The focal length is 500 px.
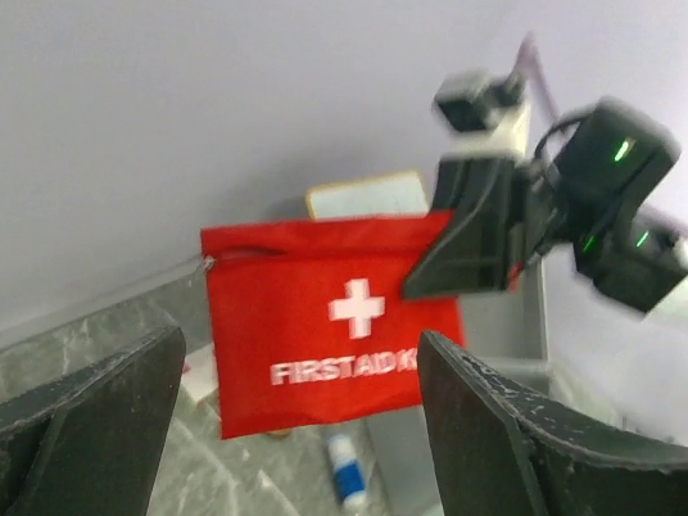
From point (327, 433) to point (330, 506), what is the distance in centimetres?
9.1

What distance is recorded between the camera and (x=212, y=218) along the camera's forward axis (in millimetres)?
711

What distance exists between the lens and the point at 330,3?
1.869 ft

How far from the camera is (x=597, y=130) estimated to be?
391mm

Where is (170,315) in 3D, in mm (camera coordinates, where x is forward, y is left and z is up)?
(644, 228, -75)

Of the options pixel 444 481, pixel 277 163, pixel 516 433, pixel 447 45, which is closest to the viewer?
pixel 516 433

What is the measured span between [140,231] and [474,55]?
670 millimetres

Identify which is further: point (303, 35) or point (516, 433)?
point (303, 35)

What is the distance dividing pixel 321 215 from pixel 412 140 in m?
0.372

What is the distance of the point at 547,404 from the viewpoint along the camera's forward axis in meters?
0.096

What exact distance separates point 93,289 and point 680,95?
0.877 meters

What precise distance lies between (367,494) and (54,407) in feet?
1.877

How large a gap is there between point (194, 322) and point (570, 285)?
0.685 meters

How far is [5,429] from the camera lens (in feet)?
0.227

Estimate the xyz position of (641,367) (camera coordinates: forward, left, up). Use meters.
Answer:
(0.915, -0.533, -0.198)

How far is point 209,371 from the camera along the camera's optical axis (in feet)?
1.869

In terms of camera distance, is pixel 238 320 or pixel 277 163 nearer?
pixel 238 320

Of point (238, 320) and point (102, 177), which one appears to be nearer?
point (238, 320)

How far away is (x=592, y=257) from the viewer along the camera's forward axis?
42.2cm

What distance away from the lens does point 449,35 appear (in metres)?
0.816

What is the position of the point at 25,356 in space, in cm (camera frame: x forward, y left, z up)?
(52.2, 34.8, -10.7)

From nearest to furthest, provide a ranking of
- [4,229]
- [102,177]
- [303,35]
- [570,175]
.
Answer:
1. [570,175]
2. [4,229]
3. [102,177]
4. [303,35]

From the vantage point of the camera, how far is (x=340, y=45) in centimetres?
63.9
